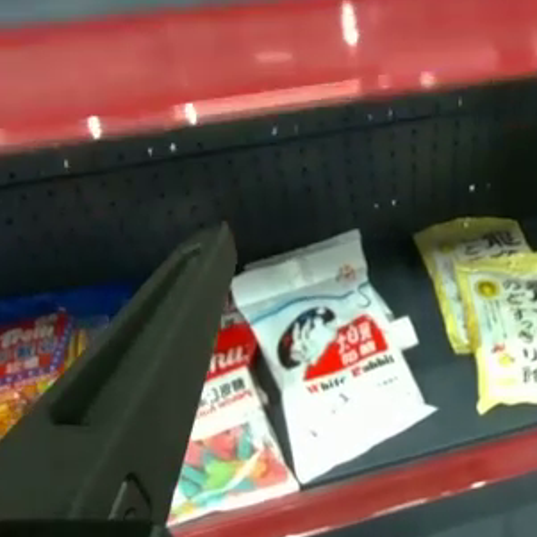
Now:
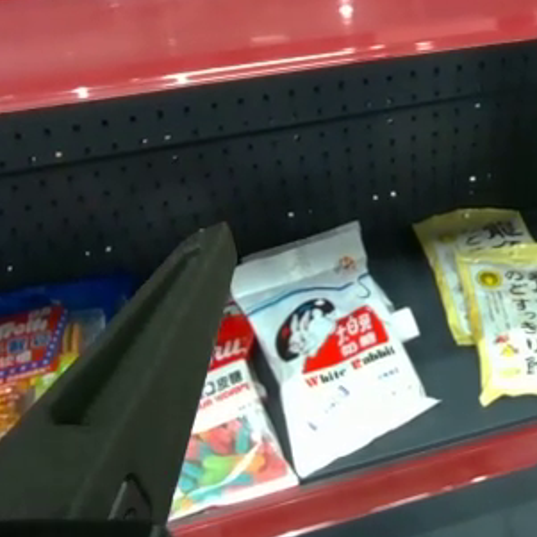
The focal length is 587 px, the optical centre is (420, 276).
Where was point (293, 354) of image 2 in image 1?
[294, 361]
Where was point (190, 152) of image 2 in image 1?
[194, 163]
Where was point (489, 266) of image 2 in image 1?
[487, 276]
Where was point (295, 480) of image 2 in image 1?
[296, 486]
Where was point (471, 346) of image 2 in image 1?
[469, 355]
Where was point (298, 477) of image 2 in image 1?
[299, 482]
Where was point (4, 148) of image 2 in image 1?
[13, 159]
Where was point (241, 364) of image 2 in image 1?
[244, 372]
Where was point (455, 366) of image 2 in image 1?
[453, 374]
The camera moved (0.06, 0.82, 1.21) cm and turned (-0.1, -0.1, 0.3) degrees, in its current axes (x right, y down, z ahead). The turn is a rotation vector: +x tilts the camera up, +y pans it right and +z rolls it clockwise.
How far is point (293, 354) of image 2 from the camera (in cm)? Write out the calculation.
Match in image 1: (294, 361)
Lens distortion: small
Without the rotation = (294, 361) rotated by (0.1, 0.1, -0.3) degrees = (296, 361)
Parallax in y = 361 − 354 = 7 px, too small to triangulate
Depth ≈ 53.6 cm
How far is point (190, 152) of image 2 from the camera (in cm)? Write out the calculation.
Match in image 1: (194, 163)
Lens distortion: small
Without the rotation = (194, 163) rotated by (0.1, 0.1, -0.3) degrees = (195, 163)
Parallax in y = 163 − 152 = 11 px
Pixels from centre = 163 − 276 = -113 px
Depth = (focal length × move down − pixels from centre × move ahead) / parallax = (587 × 0.82 − (-113) × 1.21) / 11 = (481.34 − (-136.73)) / 11 = 618.07 / 11 = 56.2 cm
